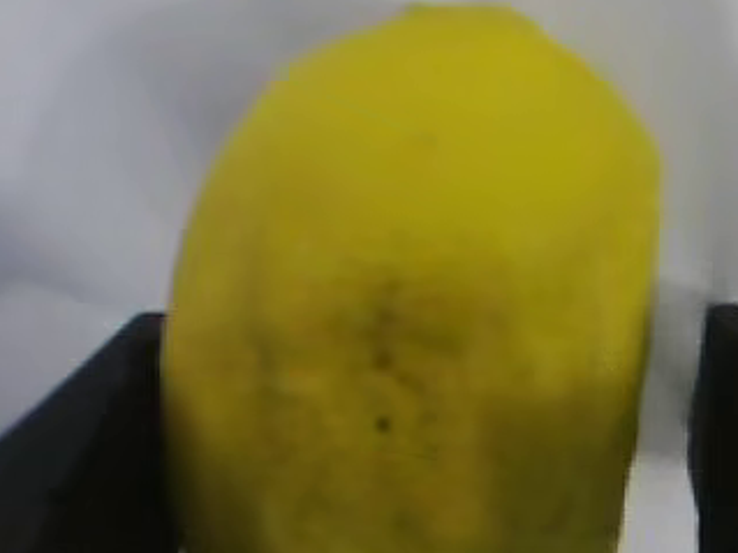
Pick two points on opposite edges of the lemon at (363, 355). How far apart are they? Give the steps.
True size ≈ 4.2 cm
Edges: (165, 327), (639, 394)
Size in pixels = √((639 - 165)² + (394 - 327)²) = 479 px
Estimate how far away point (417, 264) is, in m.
0.09
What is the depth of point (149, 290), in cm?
14.0
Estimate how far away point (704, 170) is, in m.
0.12
